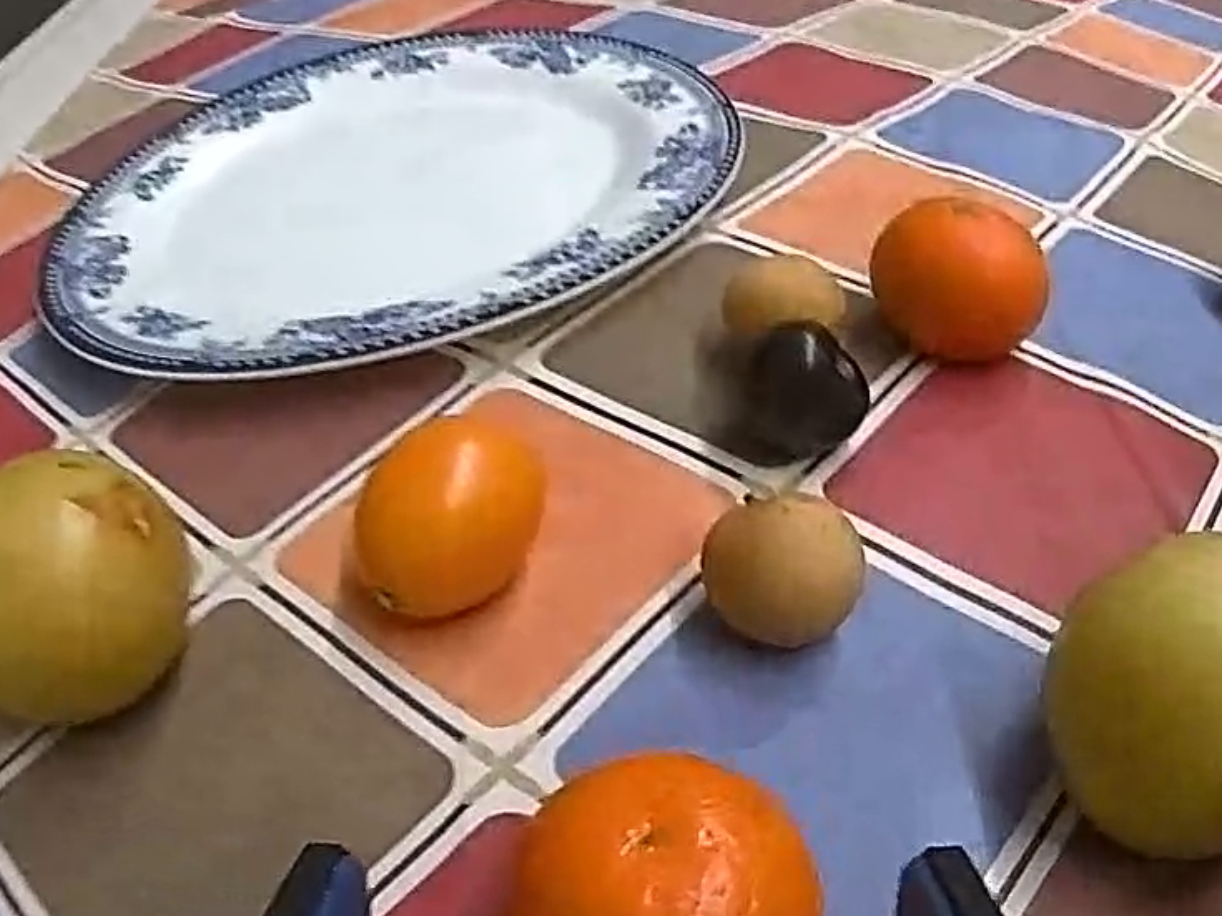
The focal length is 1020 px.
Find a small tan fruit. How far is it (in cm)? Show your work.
Location: (787, 557)
Edge pixels: (704, 582), (865, 562)
Size in the image = √((865 − 704)² + (582 − 562)²) = 162 px
Real size ≈ 2.6 cm
Depth = focal length × real size ÷ size in the image = 1020 × 2.6 ÷ 162 = 16.4 cm
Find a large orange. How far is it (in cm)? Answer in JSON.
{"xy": [665, 886], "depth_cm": 11.4}
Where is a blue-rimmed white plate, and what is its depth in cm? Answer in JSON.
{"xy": [361, 205], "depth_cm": 28.3}
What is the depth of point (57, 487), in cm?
14.9
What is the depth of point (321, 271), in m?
0.26
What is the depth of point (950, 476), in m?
0.20
